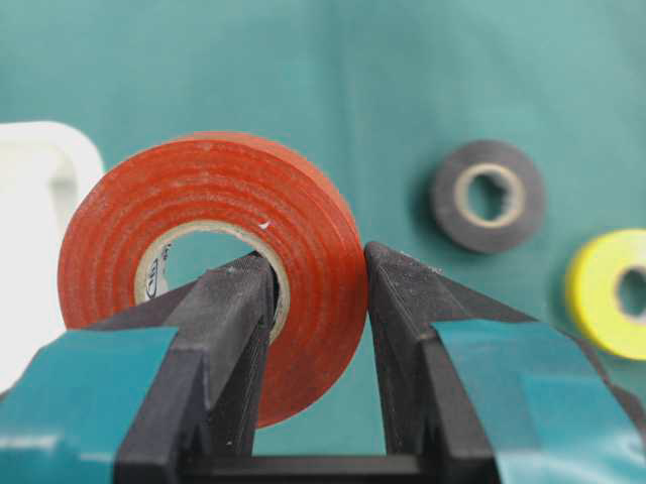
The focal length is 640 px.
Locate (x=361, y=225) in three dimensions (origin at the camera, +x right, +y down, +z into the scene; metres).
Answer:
(0.030, -0.007, 0.392)

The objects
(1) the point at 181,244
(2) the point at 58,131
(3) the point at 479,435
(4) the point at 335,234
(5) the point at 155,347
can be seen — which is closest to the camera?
(3) the point at 479,435

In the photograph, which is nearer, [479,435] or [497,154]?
[479,435]

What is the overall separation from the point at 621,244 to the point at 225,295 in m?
0.32

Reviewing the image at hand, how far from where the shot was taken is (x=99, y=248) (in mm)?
148

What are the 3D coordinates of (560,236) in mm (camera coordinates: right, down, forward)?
(152, -1, 392)

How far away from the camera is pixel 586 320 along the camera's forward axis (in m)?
0.37

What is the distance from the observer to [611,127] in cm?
40.0

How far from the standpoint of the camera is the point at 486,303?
0.12m

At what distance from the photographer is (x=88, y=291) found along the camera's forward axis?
15.1cm

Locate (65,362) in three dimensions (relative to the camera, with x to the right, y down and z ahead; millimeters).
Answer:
(-33, 17, 86)

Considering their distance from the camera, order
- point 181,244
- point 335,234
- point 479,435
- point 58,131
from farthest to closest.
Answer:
point 181,244
point 58,131
point 335,234
point 479,435

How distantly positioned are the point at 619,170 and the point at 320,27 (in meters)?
0.21

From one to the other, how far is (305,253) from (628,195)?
1.040 ft

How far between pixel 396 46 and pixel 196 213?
0.29 m

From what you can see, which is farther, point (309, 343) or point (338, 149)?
point (338, 149)

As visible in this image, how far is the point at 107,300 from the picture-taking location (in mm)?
152

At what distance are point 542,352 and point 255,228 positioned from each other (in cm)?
7.5

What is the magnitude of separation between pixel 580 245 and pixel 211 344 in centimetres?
34.5

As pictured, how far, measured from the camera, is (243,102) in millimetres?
398

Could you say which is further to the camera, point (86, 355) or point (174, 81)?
point (174, 81)

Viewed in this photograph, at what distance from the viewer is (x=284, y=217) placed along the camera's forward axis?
146 mm

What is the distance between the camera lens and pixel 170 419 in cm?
7.7
